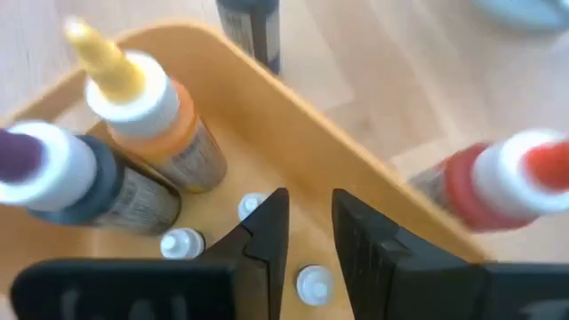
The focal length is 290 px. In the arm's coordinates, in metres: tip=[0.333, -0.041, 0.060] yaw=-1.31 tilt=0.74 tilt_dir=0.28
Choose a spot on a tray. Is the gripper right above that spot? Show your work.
Tray: pixel (287, 150)
Going straight down, the gripper lands at: (303, 233)
Gap right in the picture ≈ -0.008 m
Gap up in the picture ≈ 0.038 m
Picture right, in the arm's axes = (cos(yaw), sin(yaw)) = (cos(-1.31), sin(-1.31)) = (0.258, -0.966)
Picture up, in the arm's axes = (-sin(yaw), cos(yaw)) = (0.966, 0.258)
Move = gap right × picture right + gap up × picture up = -0.008 × (0.258, -0.966) + 0.038 × (0.966, 0.258) = (0.035, 0.018) m
New position = tip + move = (0.333, -0.041) + (0.035, 0.018) = (0.368, -0.023) m
Length of the move = √(0.035² + 0.018²) = 0.039 m
Lined up (within 0.02 m)? 0.039 ≥ 0.02, so no
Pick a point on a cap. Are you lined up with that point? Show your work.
Cap: pixel (315, 280)
Going straight down, the gripper lands at: (303, 233)
Gap right in the picture ≈ 0.005 m
Gap up in the picture ≈ -0.026 m
Picture right, in the arm's axes = (cos(yaw), sin(yaw)) = (cos(-1.31), sin(-1.31)) = (0.258, -0.966)
Picture up, in the arm's axes = (-sin(yaw), cos(yaw)) = (0.966, 0.258)
Move = gap right × picture right + gap up × picture up = 0.005 × (0.258, -0.966) + (-0.026) × (0.966, 0.258) = (-0.024, -0.012) m
New position = tip + move = (0.333, -0.041) + (-0.024, -0.012) = (0.309, -0.053) m
Length of the move = √((-0.024)² + (-0.012)²) = 0.027 m
Lined up (within 0.02 m)? 0.027 ≥ 0.02, so no
